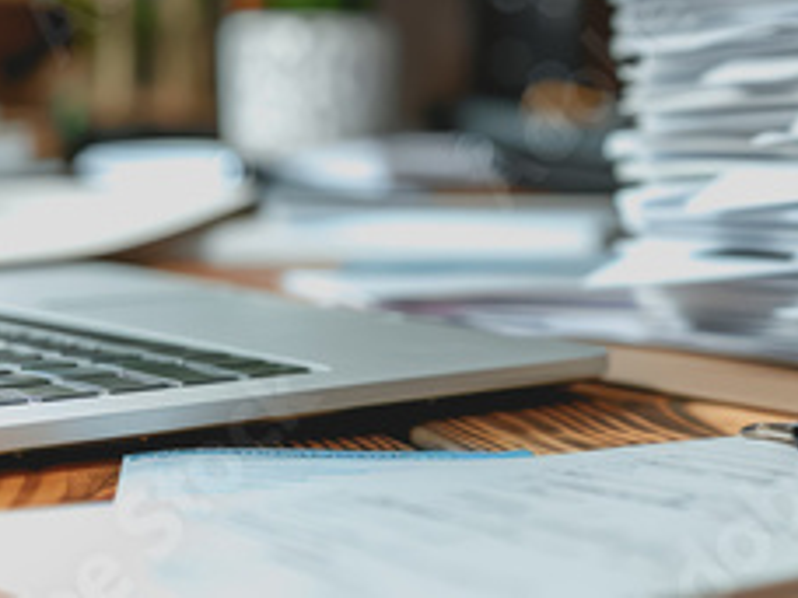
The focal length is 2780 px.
What's the range from the camera to the white ceramic pot?
Answer: approx. 5.4 feet
What's the range from the camera to pixel (x=358, y=85)?
Answer: approx. 5.5 feet
What's the range from the camera to pixel (x=516, y=386)?
Answer: approx. 3.1 feet
